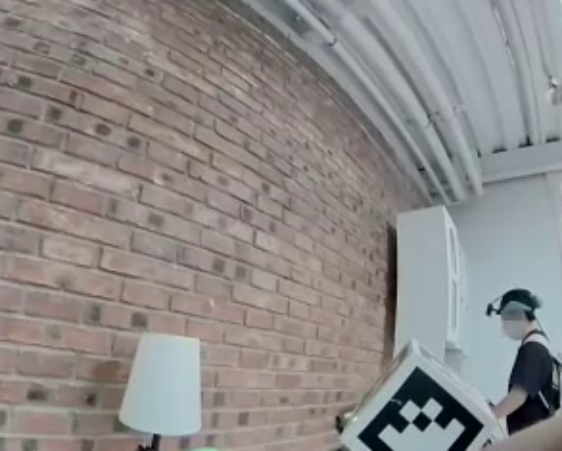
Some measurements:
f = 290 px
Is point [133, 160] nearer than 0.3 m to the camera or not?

No

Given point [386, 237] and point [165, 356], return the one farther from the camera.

Looks like point [386, 237].

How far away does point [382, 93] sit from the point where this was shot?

Somewhere near 1.913 m.

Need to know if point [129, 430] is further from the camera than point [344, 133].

No

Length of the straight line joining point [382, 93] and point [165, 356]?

Approximately 2.000 m.

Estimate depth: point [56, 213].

Around 0.468 m.

